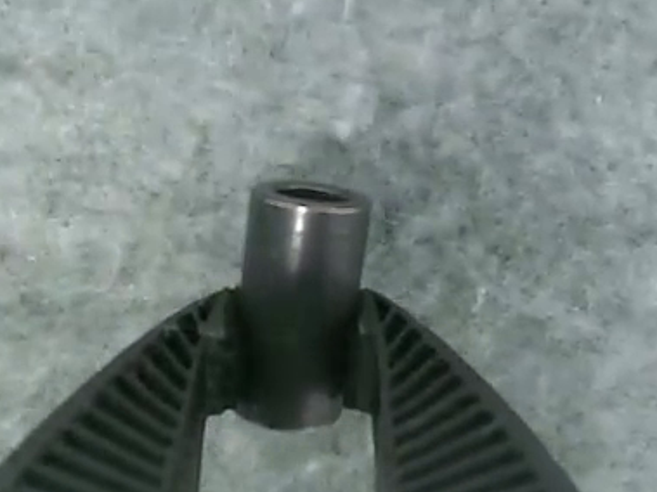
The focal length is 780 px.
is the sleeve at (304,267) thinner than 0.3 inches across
No.
